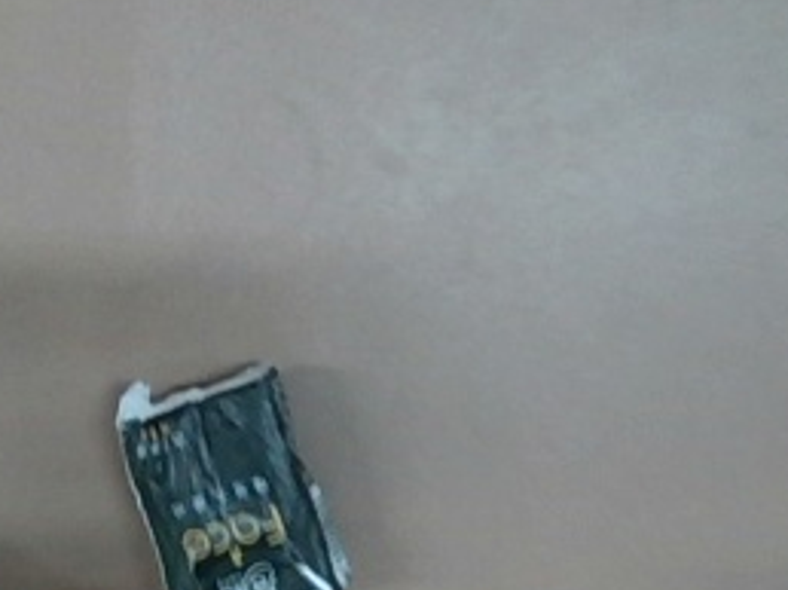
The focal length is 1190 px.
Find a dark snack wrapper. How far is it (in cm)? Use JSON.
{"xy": [239, 524], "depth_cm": 34.3}
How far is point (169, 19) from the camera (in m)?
0.342
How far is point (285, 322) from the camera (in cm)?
36.0
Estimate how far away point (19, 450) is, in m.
0.368
